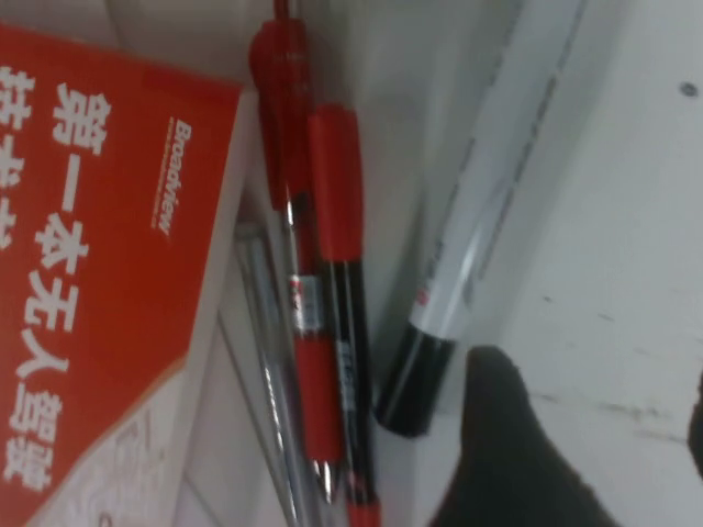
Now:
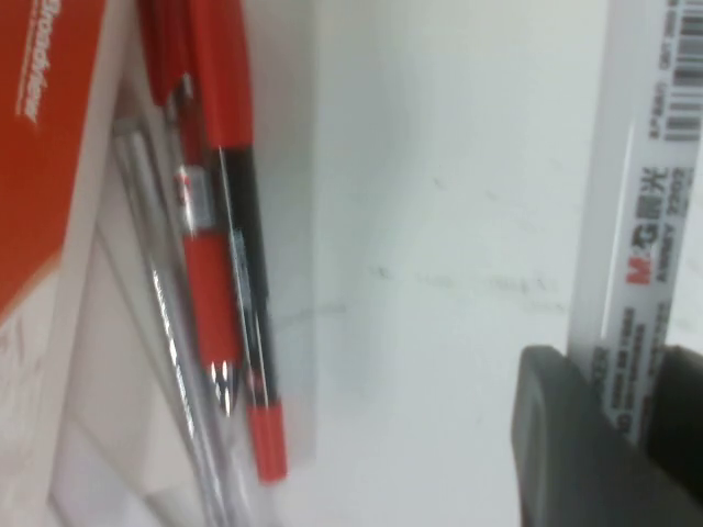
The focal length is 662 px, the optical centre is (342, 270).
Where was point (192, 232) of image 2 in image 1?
[302, 335]
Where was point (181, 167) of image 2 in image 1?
[295, 275]
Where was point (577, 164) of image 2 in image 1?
out of view
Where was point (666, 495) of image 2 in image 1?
on the gripper
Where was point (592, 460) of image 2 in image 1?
on the gripper
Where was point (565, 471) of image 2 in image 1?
on the gripper
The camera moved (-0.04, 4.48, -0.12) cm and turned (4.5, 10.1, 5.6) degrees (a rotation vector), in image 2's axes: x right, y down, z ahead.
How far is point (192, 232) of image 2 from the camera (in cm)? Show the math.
Match in image 1: (302, 335)
Lens distortion: small
Without the rotation = (302, 335) rotated by (-4.5, -10.1, -5.6) degrees = (191, 400)
Parallax in y = 400 - 232 = 168 px
Pixels from centre = 400 - 270 = 130 px
Depth = (focal length · move down - pixels from centre · move ahead) / parallax = (662 · 4.48 - 130 · (-0.12)) / 168 = (2965.76 - (-15.6)) / 168 = 2981.36 / 168 = 17.7 cm
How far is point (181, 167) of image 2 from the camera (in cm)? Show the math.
Match in image 1: (295, 275)
Lens distortion: small
Without the rotation = (295, 275) rotated by (-4.5, -10.1, -5.6) degrees = (178, 339)
Parallax in y = 339 - 167 = 172 px
Pixels from centre = 339 - 270 = 69 px
Depth = (focal length · move down - pixels from centre · move ahead) / parallax = (662 · 4.48 - 69 · (-0.12)) / 172 = (2965.76 - (-8.28)) / 172 = 2974.04 / 172 = 17.3 cm
